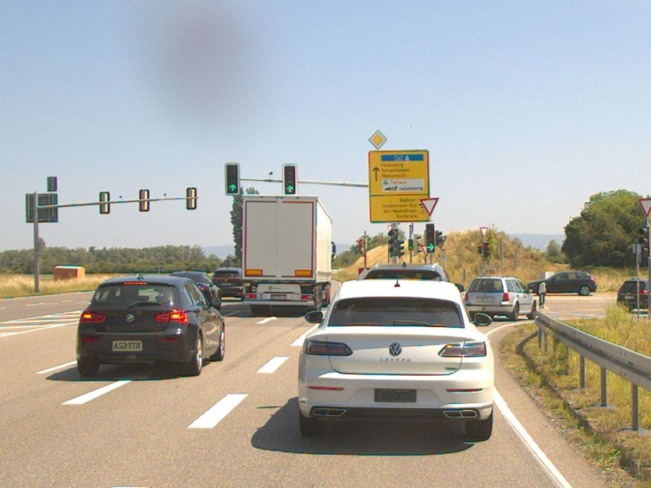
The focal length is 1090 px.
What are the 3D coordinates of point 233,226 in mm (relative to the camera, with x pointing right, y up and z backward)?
(-3078, 554, -37160)

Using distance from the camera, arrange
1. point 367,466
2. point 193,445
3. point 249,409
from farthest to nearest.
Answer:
point 249,409
point 193,445
point 367,466

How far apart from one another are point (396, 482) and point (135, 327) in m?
7.62

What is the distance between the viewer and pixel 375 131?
49917 mm

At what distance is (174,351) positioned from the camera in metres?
15.2

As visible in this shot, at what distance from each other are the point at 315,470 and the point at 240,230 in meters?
28.7

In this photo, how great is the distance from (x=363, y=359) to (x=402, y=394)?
0.44m

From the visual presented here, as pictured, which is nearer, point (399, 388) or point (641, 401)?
point (399, 388)

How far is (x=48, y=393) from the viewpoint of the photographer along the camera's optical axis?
14105mm

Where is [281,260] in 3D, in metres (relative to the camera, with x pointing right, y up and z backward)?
(-1.48, -0.52, -37.12)

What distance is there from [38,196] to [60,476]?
64.4 m

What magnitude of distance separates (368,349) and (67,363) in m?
10.4

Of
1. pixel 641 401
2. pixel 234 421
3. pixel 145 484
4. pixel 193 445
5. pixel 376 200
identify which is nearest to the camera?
pixel 145 484

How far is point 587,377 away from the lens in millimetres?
15225

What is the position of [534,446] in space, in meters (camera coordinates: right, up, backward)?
(1.86, -1.72, -9.52)

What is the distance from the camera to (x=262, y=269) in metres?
37.1

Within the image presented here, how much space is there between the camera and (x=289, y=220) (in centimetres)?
3714

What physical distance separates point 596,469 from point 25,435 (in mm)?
5418

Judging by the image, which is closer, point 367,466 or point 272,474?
point 272,474

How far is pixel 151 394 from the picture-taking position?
540 inches

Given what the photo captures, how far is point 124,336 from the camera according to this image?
15.2m

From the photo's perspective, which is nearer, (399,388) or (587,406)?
(399,388)

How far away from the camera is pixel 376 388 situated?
922 centimetres
